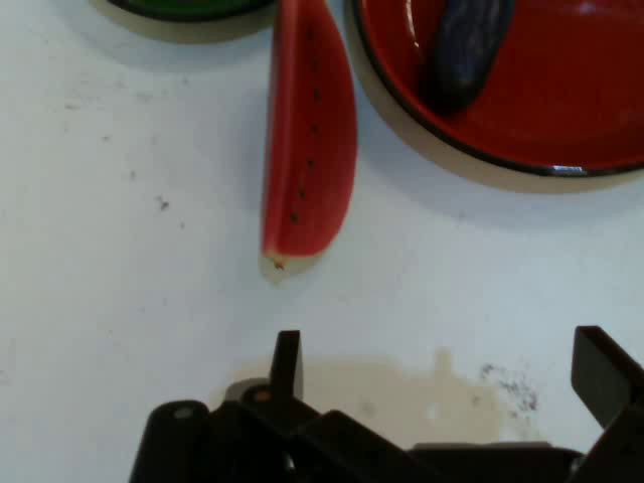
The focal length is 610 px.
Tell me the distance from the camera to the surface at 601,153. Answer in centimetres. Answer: 34.8
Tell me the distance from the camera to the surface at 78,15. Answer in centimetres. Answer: 42.3
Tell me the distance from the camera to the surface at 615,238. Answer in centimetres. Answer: 34.4
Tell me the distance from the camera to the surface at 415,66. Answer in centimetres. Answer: 37.1
